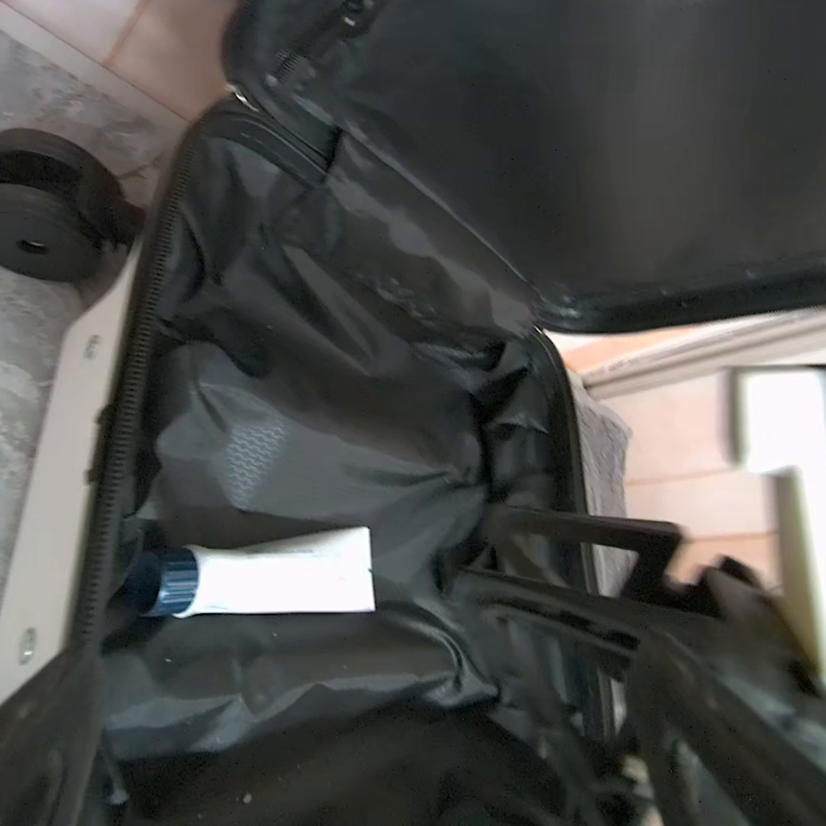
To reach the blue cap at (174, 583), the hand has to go left.
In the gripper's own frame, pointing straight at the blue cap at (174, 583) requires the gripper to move down.
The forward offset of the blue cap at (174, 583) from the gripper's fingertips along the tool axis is 11.0 cm.
